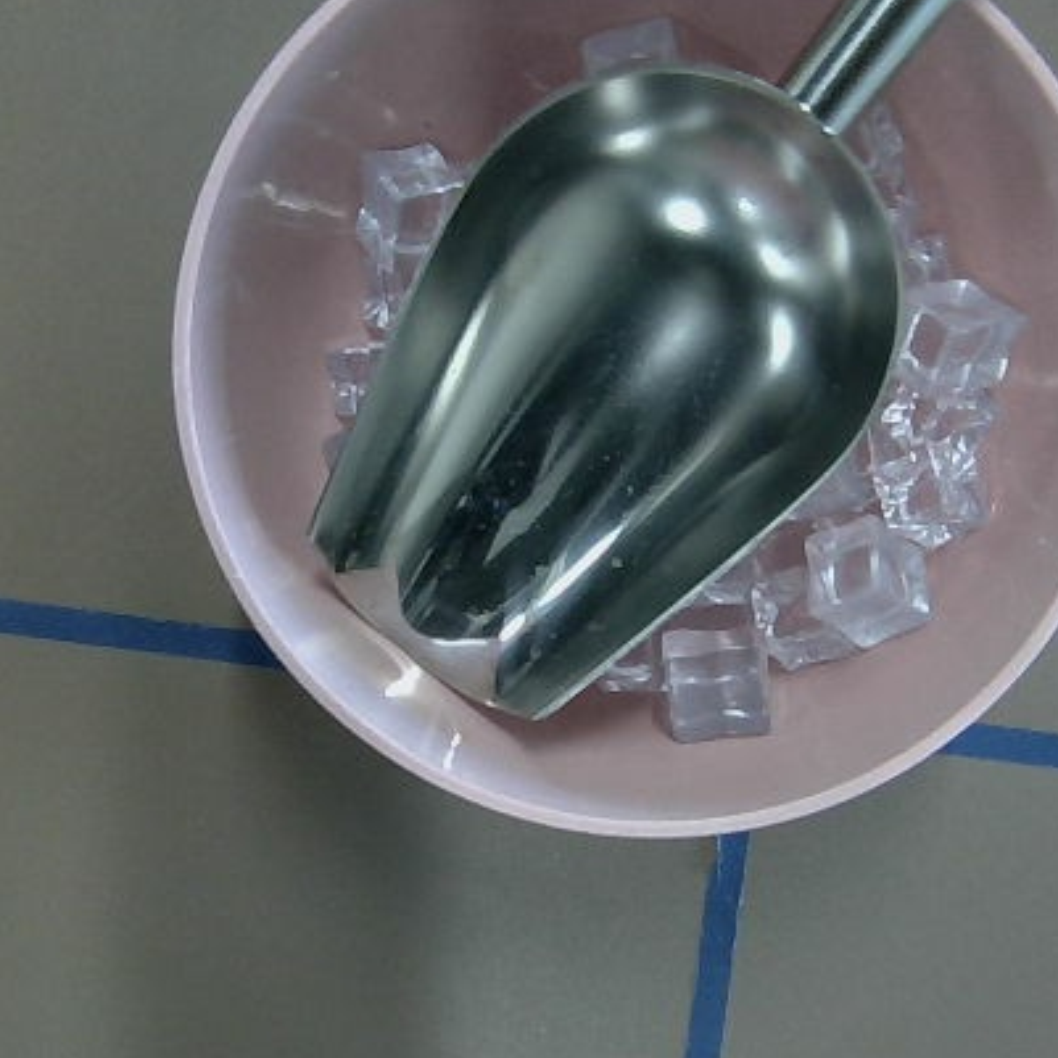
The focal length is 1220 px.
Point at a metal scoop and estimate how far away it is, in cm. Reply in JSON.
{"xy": [605, 391], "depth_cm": 26.6}
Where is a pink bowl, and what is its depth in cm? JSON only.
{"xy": [552, 795], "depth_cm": 26.5}
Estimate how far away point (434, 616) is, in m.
0.292
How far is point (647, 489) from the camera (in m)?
0.272
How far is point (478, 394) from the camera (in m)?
0.272
